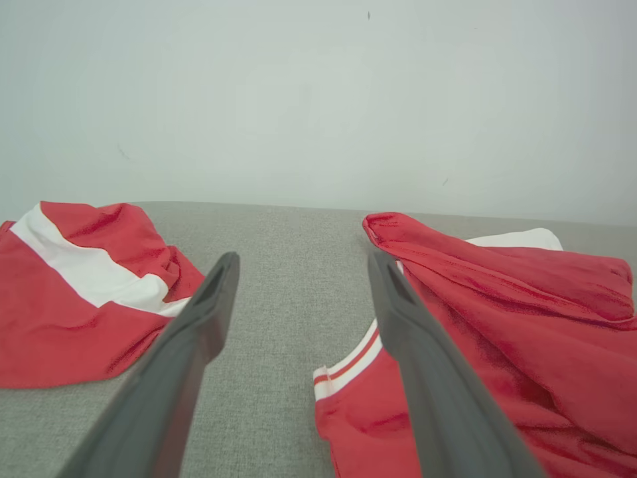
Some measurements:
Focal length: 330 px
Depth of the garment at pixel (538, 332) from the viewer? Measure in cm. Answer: That's 20.4 centimetres.
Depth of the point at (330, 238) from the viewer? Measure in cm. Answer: That's 36.1 centimetres.
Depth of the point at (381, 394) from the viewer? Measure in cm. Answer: That's 19.7 centimetres.
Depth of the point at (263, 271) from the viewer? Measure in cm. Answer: That's 29.6 centimetres.
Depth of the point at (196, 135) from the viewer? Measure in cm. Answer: That's 53.8 centimetres.
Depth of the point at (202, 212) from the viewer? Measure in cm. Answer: That's 40.8 centimetres.
